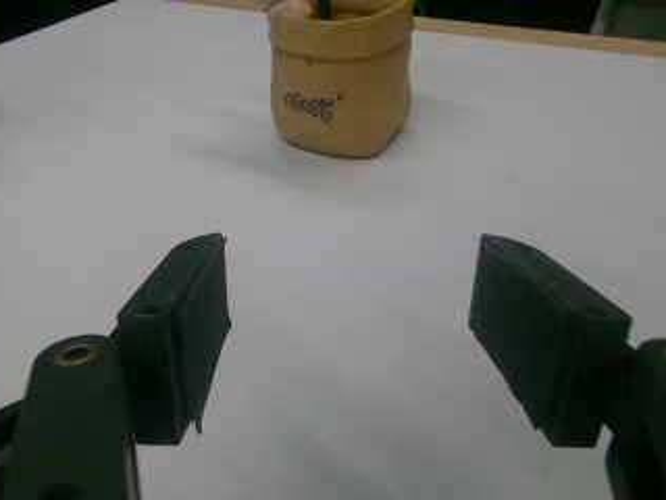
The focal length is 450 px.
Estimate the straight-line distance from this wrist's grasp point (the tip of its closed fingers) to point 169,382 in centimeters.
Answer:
5.4

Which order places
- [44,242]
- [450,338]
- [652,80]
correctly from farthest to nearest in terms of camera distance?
[652,80], [44,242], [450,338]

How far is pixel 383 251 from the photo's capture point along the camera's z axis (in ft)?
0.692

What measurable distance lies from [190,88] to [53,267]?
206 millimetres

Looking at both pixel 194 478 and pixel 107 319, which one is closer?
pixel 194 478

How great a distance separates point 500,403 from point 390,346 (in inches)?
1.65

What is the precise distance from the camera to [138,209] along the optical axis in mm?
249

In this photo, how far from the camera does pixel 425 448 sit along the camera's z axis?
145 mm

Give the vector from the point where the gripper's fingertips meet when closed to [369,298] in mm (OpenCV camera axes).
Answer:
(12, 14, 78)

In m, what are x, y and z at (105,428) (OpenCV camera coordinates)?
(-0.027, 0.021, 0.052)

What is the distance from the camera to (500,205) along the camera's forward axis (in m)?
0.228

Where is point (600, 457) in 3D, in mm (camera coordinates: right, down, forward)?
(80, 62, 139)

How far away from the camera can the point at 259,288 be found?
0.655 ft

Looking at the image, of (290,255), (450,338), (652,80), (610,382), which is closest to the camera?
(610,382)

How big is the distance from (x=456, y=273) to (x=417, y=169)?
8.1 centimetres

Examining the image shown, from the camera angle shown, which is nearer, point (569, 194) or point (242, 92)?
point (569, 194)

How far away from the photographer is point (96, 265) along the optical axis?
217mm

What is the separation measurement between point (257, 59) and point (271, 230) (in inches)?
9.41

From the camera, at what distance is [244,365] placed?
17.2 cm

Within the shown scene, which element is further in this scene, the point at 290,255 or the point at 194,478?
the point at 290,255

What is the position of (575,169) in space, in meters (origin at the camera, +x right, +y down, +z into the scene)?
(0.127, -0.042, 0.243)

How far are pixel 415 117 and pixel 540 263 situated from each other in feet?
0.758

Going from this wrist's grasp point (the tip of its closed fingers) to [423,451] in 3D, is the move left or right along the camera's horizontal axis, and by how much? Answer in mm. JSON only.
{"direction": "right", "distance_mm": 25}

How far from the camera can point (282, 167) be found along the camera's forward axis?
26.8cm

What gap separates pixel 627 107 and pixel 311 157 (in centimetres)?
19.8

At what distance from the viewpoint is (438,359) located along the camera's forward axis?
0.168 meters

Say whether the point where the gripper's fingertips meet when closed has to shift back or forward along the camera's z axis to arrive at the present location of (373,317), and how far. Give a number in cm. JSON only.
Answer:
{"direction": "forward", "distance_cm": 7.1}
